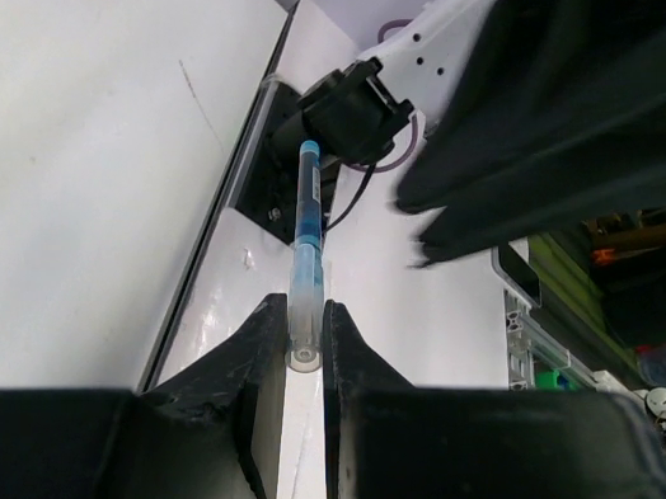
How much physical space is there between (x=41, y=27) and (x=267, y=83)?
0.237 meters

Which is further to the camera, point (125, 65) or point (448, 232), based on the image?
point (125, 65)

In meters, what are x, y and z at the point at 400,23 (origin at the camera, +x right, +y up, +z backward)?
(0.095, 0.318, -0.704)

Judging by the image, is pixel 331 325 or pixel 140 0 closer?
pixel 331 325

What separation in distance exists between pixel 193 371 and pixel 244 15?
589 mm

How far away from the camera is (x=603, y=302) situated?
3.761m

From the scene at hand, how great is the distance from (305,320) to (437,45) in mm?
354

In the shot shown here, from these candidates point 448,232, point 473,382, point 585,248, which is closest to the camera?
point 448,232

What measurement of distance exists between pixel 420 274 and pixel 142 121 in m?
0.393

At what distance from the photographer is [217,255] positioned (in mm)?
436

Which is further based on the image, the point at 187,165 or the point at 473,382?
the point at 473,382

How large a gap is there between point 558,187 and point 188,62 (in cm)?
45.5

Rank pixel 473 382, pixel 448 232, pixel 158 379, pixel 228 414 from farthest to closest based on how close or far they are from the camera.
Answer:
pixel 473 382
pixel 158 379
pixel 448 232
pixel 228 414

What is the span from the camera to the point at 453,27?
0.414m

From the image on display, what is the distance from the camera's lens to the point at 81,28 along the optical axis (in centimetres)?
42.3

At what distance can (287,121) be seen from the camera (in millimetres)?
504

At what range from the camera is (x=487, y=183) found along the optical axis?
0.138m

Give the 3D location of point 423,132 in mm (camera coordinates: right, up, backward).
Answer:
(141, 182, -782)

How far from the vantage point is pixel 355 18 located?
2.308ft

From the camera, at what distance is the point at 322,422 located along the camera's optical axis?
0.461 meters

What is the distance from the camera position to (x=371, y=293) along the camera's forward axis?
0.580 metres

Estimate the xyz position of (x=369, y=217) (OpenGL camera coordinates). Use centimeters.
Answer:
(4.5, 4.0, -62.9)

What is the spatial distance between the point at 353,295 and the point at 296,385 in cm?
13.9
